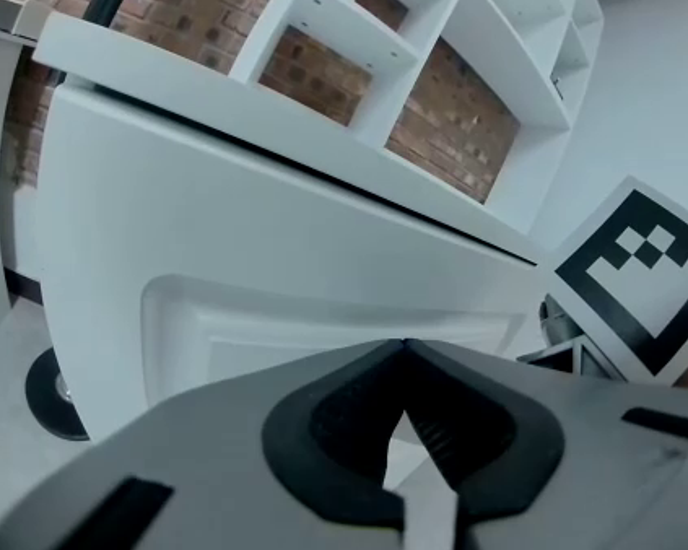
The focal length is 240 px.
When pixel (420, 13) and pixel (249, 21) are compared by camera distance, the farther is pixel (249, 21).
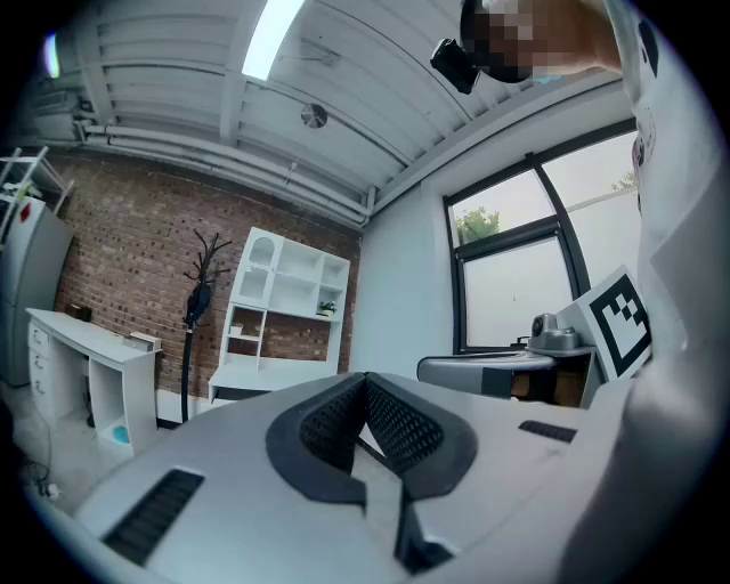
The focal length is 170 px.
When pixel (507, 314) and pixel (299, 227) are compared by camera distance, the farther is pixel (299, 227).
